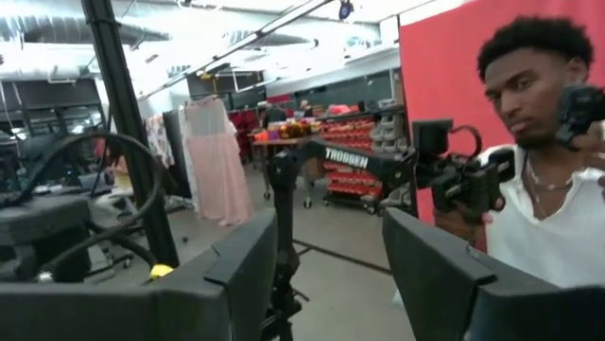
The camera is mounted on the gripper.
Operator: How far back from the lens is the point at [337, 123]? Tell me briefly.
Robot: It's about 365 centimetres away.
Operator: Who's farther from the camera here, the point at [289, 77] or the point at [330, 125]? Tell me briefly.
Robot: That's the point at [289, 77].
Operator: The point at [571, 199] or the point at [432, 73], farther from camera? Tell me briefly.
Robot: The farther one is the point at [432, 73].
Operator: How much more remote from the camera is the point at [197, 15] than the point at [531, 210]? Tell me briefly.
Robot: That's about 329 centimetres.
